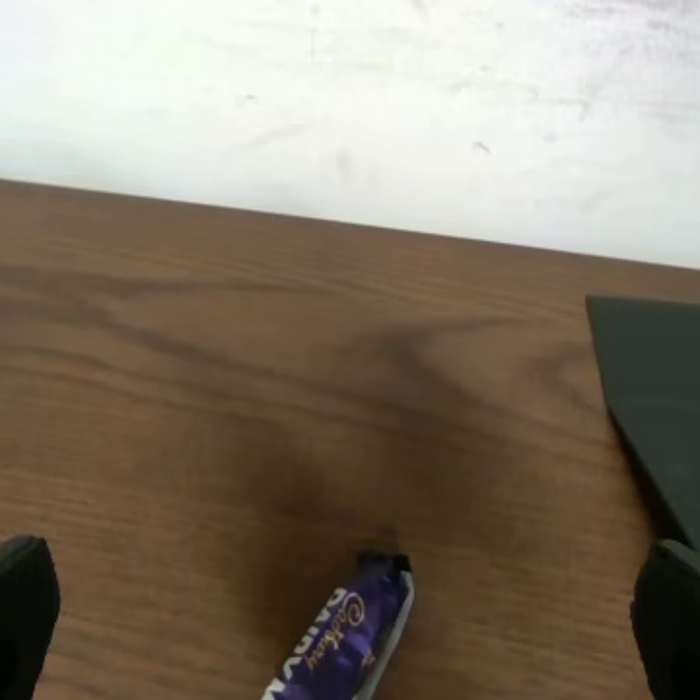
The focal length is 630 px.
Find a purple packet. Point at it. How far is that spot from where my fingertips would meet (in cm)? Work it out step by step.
Where the fingertips would meet: at (334, 574), depth ~ 9.5 cm
Purple packet: at (339, 660), depth ~ 24.2 cm
Ahead = object depth - fingertip depth = 24.2 - 9.5 = 14.7 cm
Right of the fingertips ~ 0.0 cm
Down from the fingertips ~ 8.5 cm
Total distance = sqrt(ahead**2 + right**2 + down**2) = sqrt(14.7**2 + 0.0**2 + 8.5**2) = 17.0 cm
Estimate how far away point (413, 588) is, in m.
0.283
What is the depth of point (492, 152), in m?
0.408
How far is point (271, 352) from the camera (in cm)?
36.1
